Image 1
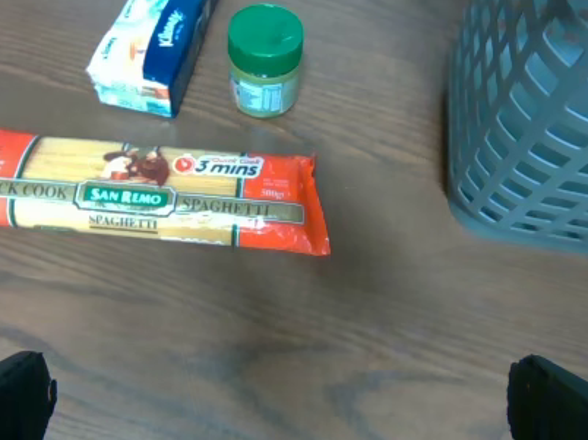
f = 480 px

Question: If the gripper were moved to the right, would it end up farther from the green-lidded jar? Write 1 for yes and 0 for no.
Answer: 1

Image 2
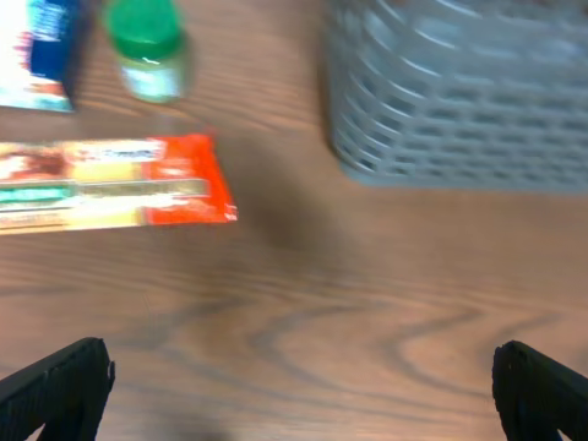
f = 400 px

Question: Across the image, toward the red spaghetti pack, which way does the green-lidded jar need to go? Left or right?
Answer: left

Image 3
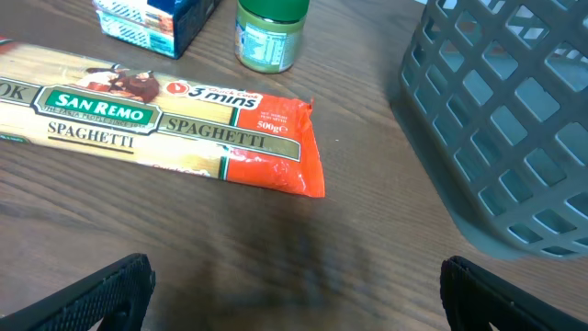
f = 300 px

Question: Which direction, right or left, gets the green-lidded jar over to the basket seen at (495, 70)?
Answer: right

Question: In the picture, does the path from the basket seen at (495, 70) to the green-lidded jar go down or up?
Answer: up

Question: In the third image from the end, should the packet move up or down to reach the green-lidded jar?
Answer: up

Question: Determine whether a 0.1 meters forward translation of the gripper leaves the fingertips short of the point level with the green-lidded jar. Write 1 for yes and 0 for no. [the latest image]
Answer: 1

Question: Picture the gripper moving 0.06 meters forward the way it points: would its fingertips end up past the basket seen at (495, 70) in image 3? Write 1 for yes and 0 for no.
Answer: 0

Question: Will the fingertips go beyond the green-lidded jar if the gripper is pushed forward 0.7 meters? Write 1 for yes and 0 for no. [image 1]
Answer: 1

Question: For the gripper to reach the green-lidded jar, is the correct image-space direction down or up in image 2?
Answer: up

